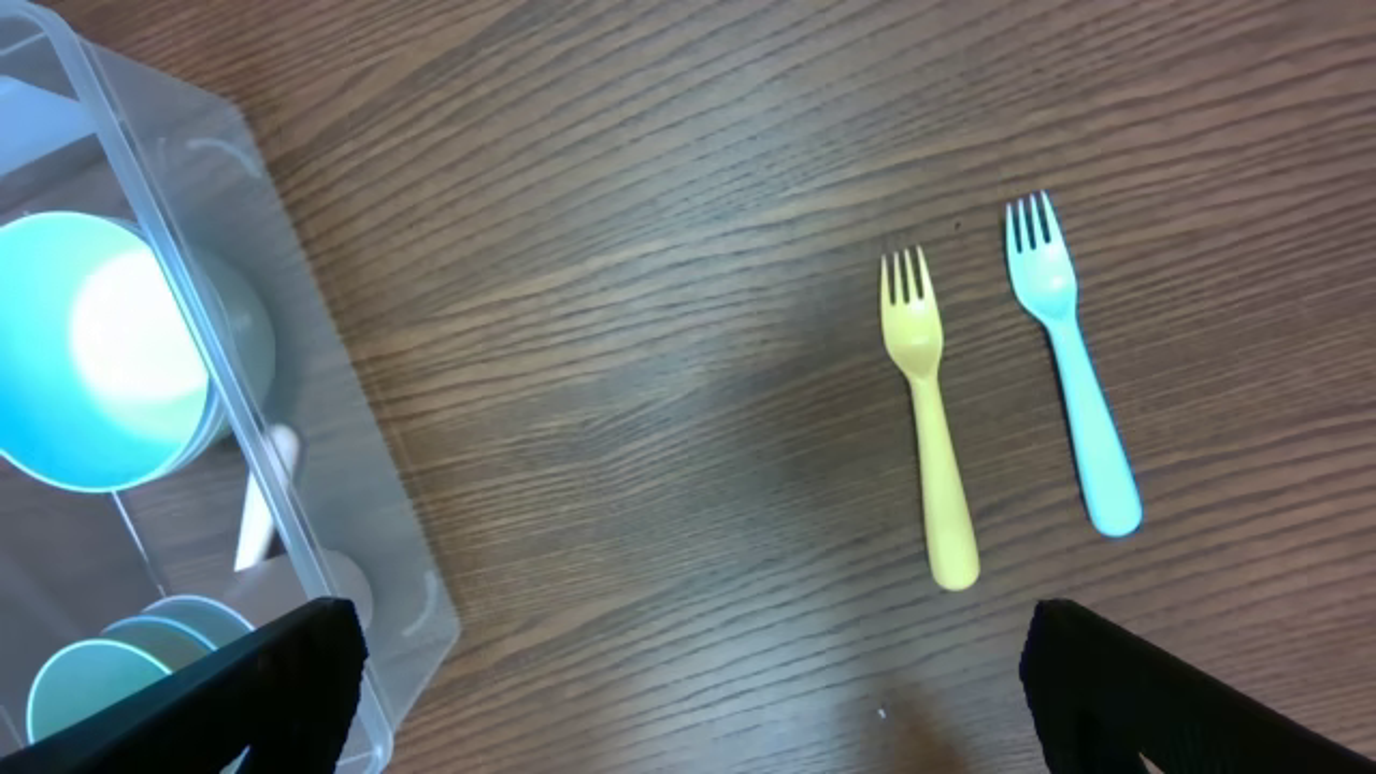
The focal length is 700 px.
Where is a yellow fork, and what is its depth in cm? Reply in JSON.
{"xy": [910, 314], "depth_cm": 30.9}
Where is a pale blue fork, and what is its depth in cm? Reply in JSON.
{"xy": [1039, 256], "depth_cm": 29.8}
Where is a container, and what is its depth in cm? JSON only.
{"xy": [125, 147], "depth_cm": 24.4}
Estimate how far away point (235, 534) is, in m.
0.376
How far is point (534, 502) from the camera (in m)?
0.353
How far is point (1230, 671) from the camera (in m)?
0.323
